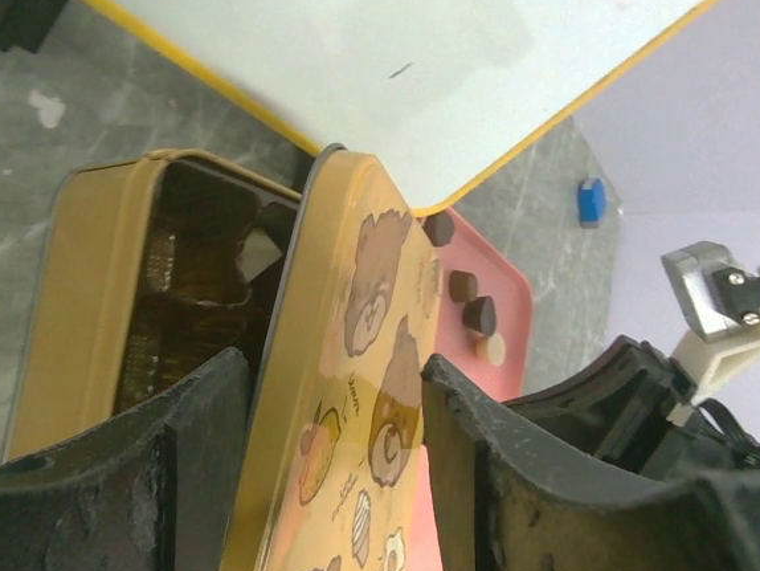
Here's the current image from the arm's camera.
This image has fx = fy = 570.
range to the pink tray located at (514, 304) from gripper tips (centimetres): 40.9
